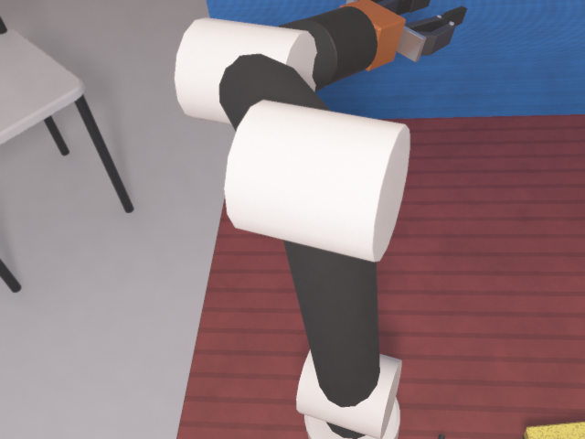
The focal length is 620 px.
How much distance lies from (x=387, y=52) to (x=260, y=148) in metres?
0.287

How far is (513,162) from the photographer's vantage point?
93.1 centimetres

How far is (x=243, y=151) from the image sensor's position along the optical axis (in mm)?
337

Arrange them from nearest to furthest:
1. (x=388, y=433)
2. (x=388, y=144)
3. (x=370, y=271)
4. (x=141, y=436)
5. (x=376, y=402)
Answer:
(x=388, y=144) < (x=370, y=271) < (x=376, y=402) < (x=388, y=433) < (x=141, y=436)

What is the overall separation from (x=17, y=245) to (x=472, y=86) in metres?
1.403

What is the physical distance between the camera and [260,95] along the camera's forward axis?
397 millimetres

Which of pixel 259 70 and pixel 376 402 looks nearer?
pixel 259 70

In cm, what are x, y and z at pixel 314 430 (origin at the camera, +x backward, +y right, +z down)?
(-66.2, 2.4, 22.5)

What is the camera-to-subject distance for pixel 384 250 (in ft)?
1.203

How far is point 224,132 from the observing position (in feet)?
6.705

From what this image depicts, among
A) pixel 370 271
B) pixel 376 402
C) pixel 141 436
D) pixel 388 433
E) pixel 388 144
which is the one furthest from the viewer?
pixel 141 436

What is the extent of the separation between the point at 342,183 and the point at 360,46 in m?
0.250

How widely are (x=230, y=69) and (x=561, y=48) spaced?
2.101 ft

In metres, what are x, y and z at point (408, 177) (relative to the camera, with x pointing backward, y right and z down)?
(-0.932, 0.174, -0.062)

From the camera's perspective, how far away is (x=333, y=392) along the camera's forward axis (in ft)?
1.860

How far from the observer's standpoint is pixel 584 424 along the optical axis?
648 millimetres

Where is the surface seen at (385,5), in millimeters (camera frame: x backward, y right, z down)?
(-610, 91, -210)

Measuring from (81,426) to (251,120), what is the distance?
4.248ft

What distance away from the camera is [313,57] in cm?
48.9

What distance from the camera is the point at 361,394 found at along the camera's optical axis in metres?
0.567

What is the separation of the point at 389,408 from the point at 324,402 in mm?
70

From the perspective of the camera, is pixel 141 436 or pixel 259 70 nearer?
pixel 259 70
